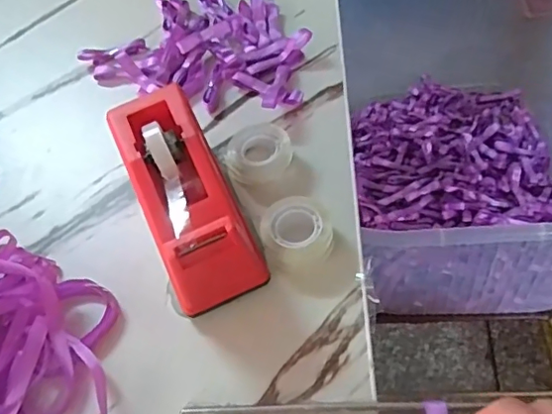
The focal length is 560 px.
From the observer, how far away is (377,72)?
1599 millimetres

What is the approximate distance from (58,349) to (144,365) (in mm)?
55

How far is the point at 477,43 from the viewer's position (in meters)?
1.542

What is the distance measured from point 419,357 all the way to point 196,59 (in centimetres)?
78.9

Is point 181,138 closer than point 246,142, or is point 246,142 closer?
point 181,138

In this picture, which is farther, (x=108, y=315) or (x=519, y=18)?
(x=519, y=18)

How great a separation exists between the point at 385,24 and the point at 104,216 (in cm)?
132.2

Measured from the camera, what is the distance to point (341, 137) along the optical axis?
17.29 inches

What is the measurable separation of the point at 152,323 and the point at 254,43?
0.277 metres

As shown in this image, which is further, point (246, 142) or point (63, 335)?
point (246, 142)

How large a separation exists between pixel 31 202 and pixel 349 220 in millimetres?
259

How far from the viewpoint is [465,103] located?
950mm

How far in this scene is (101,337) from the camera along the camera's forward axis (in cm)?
36.5

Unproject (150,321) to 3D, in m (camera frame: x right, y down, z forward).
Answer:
(-0.084, 0.076, 0.369)

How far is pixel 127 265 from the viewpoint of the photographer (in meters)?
0.400

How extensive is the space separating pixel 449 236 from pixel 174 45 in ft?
1.027

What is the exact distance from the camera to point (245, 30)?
0.519 m

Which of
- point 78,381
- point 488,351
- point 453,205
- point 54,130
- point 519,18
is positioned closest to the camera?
point 78,381

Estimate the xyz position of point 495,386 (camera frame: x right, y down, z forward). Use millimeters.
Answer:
(398, 327, 1024)

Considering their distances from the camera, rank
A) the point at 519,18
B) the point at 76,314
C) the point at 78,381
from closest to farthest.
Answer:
1. the point at 78,381
2. the point at 76,314
3. the point at 519,18

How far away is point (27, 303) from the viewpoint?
36.6 centimetres

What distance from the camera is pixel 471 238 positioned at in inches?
20.90

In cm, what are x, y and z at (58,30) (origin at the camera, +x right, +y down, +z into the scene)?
(-23.7, -19.3, 60.1)
